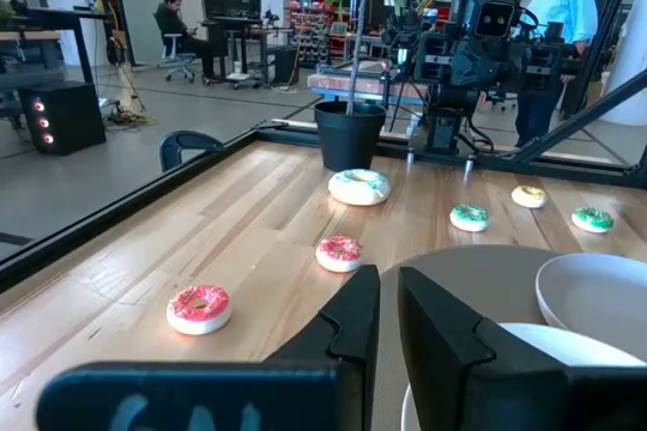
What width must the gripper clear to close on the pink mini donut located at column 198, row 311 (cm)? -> 5.1 cm
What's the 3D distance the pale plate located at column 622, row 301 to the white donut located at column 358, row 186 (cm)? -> 34.2 cm
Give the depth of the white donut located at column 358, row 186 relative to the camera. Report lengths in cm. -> 56.0 cm
